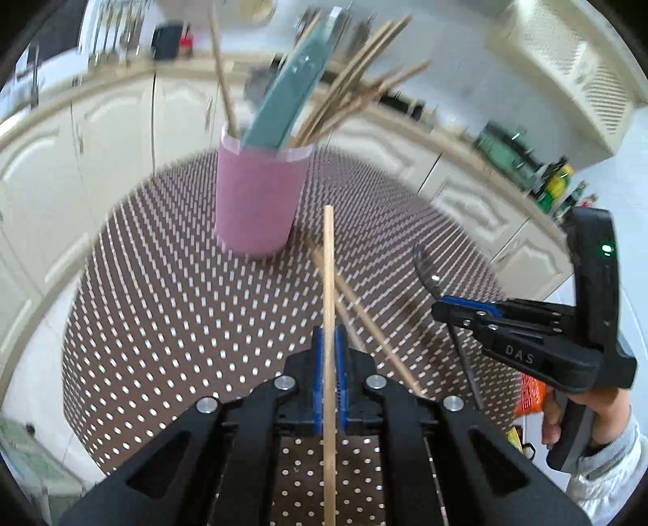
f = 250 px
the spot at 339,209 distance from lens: 333 mm
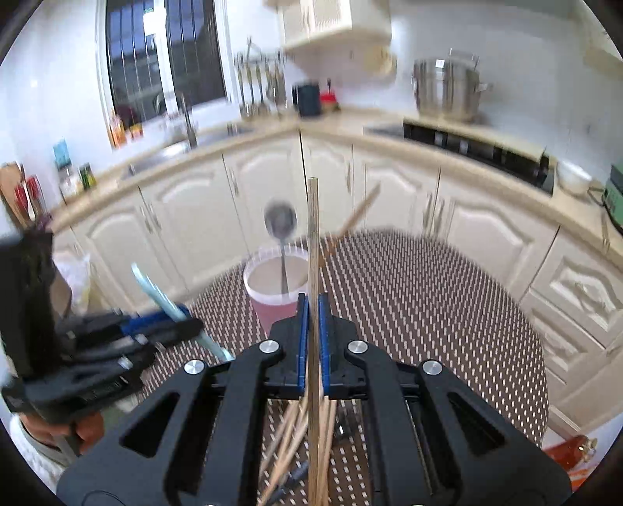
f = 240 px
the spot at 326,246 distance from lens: 450 mm
